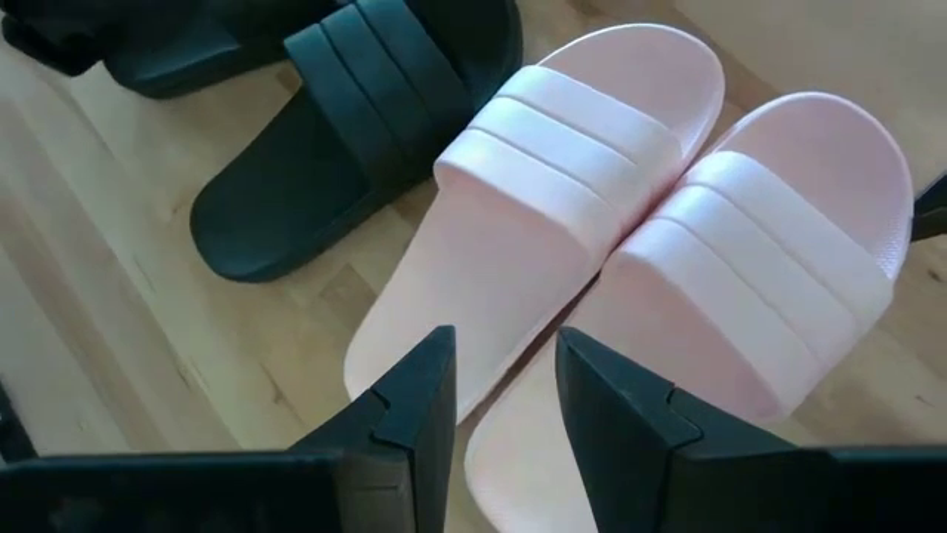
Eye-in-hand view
Does the hand's line of travel pass the pink slide @ 583,139 at a distance of 4 cm or less? Reply YES or NO.
NO
